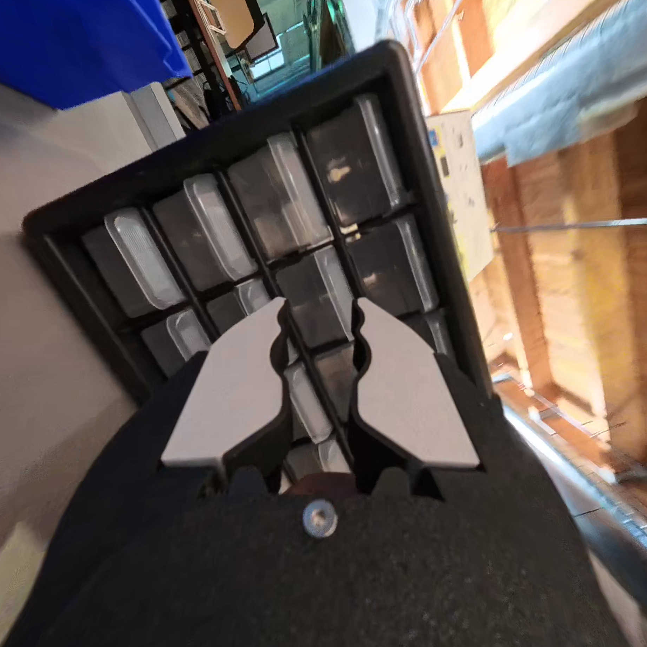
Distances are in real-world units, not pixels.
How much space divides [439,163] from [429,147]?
39.0cm

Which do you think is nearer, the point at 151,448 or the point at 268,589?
the point at 268,589

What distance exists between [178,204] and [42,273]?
3.26 inches

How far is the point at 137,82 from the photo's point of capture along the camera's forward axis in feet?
0.684

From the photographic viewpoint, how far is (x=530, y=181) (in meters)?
3.416

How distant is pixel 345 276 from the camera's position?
0.543 feet

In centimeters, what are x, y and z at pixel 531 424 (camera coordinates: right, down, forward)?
(308.1, 149.6, 420.6)

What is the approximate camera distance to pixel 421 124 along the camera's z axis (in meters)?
0.135

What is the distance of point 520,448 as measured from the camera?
0.065 meters

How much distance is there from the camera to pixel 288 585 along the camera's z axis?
42 mm

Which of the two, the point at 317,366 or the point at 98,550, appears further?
the point at 317,366

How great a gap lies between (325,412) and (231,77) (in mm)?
2524

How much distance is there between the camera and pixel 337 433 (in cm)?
19.7

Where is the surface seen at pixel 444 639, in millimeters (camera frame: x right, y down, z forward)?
(16, 42, 38)

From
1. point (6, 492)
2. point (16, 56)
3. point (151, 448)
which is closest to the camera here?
point (151, 448)

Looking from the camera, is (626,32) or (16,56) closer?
(16,56)

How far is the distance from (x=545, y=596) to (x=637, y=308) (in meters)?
4.067

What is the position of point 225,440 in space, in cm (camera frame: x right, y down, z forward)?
(-2.3, 2.7, 6.6)

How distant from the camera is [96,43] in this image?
0.166 m

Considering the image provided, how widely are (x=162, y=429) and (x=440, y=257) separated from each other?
147 mm

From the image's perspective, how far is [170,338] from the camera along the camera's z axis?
0.575 feet

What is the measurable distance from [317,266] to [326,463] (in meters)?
0.129

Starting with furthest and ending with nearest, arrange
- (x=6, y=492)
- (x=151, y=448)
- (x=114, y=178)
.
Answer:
1. (x=114, y=178)
2. (x=6, y=492)
3. (x=151, y=448)
